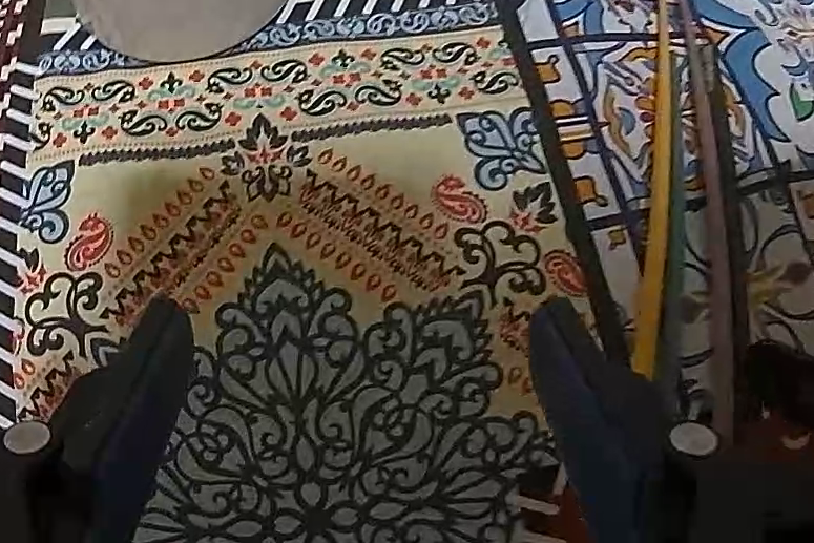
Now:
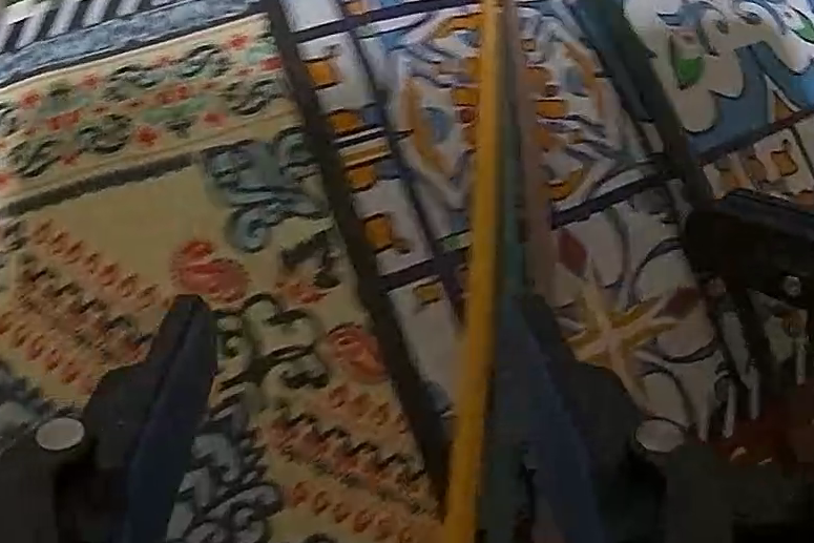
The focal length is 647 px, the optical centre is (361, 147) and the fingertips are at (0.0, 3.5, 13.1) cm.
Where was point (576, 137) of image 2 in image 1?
[722, 143]
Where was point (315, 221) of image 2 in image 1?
[539, 175]
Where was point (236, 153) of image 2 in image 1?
[483, 120]
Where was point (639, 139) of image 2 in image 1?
[767, 151]
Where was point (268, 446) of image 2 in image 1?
[494, 335]
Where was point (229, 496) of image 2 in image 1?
[460, 371]
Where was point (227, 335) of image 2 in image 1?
[471, 247]
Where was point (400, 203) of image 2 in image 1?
[600, 171]
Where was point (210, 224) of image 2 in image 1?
[461, 166]
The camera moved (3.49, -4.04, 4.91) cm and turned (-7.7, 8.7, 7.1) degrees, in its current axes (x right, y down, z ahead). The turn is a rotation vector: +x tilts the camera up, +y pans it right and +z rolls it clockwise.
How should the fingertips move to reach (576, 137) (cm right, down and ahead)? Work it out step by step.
Match in image 1: (722, 143)
Lens distortion: significant, but it mostly cancels in the depth
Corrected for the turn = (722, 143) rotated by (7.7, -8.7, -7.1) degrees = (598, 22)
Disparity in y = 22 − 137 = -115 px
Pixels from centre = 22 − 147 = -125 px
Depth = (focal length × move down − pixels from centre × move ahead) / disparity = (647 × (-4.04) − (-125) × 4.91) / (-115) = (-2613.88 − (-613.75)) / (-115) = -2000.13 / (-115) = 17.4 cm
Right of the camera ≈ 6.0 cm
Down from the camera ≈ -0.3 cm
Offset = (right, down, depth) − fingertips = (6.0, -0.3, 17.4) − (0.0, 3.5, 13.1) = (6.0, -3.8, 4.3) cm
Is that point where the fingertips would close? no
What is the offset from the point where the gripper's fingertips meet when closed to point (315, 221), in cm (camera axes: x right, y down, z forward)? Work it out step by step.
Match in image 1: (539, 175)
Lens distortion: small
Corrected for the turn = (539, 175) rotated by (7.7, -8.7, -7.1) degrees = (434, 73)
Disparity in y = 73 − 221 = -148 px
Pixels from centre = 73 − 147 = -74 px
Depth = (focal length × move down − pixels from centre × move ahead) / disparity = (647 × (-4.04) − (-74) × 4.91) / (-148) = (-2613.88 − (-363.34)) / (-148) = -2250.54 / (-148) = 15.2 cm
Right of the camera = (x − centre x) × depth / focal length = (315 − 361) × 15.2 / 647 = -1.1 cm
Down from the camera = (y − centre y) × depth / focal length = (221 − 147) × 15.2 / 647 = 1.7 cm
Offset = (right, down, depth) − fingertips = (-1.1, 1.7, 15.2) − (0.0, 3.5, 13.1) = (-1.1, -1.8, 2.1) cm
Is that point where the fingertips would close? no
